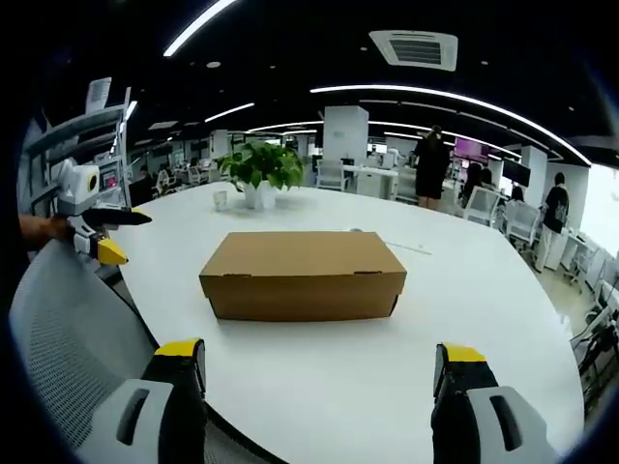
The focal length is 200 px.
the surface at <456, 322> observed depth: 29.0 centimetres.
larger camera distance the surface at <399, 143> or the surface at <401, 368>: The surface at <399, 143>.
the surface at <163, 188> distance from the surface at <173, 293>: 564.0 centimetres.
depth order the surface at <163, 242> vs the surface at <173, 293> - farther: The surface at <163, 242>.
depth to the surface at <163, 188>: 412.9 centimetres.
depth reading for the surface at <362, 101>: 438.9 centimetres.
